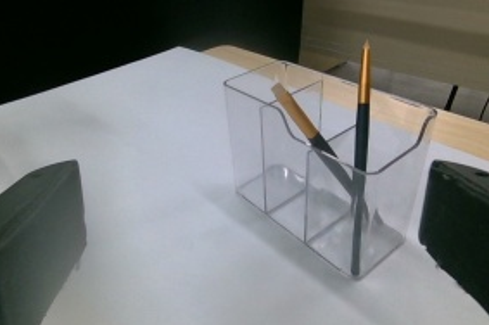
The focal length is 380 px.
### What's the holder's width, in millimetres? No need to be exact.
130 mm

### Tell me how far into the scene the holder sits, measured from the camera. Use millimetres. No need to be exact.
216 mm

